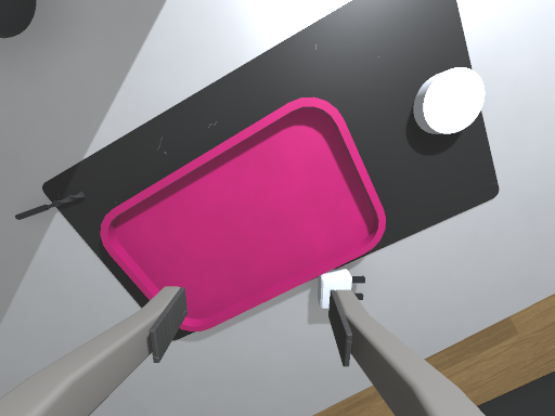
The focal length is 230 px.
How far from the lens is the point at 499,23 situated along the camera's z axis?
19.0 centimetres

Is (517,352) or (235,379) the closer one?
(235,379)

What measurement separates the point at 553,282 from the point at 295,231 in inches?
12.30

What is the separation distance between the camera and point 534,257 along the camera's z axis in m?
0.256

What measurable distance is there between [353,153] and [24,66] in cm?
29.2

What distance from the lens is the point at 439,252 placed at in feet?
0.829

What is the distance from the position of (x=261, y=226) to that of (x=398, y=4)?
0.730 feet

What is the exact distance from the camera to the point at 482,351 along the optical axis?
1.153m

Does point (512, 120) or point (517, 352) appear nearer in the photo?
point (512, 120)

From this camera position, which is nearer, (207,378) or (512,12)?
(512,12)

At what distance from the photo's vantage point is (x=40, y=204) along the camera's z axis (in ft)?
0.749

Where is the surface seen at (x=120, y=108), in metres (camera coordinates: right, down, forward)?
(-0.140, -0.089, 0.204)

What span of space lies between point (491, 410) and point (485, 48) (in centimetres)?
187.0

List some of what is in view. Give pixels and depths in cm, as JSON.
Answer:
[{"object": "tray", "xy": [250, 216], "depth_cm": 23.1}, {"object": "cap", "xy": [449, 101], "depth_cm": 19.3}, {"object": "charger", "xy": [335, 283], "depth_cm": 23.7}]

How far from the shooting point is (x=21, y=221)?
0.233 m

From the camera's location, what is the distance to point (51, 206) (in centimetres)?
22.2

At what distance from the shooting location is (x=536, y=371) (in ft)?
3.934

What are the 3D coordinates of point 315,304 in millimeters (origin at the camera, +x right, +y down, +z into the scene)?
(46, 115, 270)
